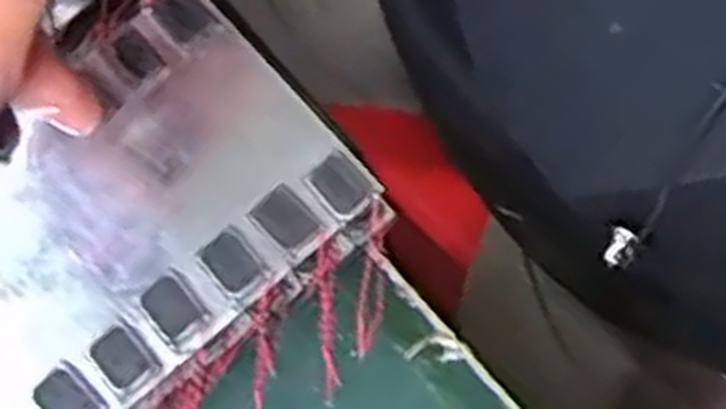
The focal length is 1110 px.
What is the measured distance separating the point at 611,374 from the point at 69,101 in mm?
283

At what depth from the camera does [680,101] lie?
23.7 centimetres

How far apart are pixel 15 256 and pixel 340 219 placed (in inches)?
3.24

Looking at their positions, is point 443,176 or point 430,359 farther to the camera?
point 443,176

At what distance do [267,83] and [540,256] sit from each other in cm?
18.7

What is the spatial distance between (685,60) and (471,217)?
0.329m

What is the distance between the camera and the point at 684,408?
1.434 feet

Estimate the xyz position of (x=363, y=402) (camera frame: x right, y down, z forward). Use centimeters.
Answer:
(0.0, 5.1, 29.1)

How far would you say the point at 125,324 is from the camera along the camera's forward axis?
27.5 cm

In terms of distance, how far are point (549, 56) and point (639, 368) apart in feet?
0.666

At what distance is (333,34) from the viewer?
51.1cm

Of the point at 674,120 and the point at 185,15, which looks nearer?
the point at 674,120

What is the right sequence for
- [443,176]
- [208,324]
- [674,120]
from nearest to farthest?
[674,120] < [208,324] < [443,176]

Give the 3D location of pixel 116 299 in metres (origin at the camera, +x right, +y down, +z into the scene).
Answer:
(-0.061, 0.023, 0.277)

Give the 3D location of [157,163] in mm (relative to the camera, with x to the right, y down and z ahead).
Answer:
(-53, -11, 287)

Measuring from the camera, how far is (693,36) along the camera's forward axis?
8.73 inches

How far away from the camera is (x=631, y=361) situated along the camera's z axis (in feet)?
1.449

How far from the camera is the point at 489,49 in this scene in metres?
0.300

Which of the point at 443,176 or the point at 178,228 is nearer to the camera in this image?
the point at 178,228

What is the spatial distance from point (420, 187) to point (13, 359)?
1.007 feet

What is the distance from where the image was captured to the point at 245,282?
10.83 inches

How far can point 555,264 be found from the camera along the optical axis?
1.449 feet

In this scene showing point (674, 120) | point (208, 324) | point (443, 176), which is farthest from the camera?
point (443, 176)
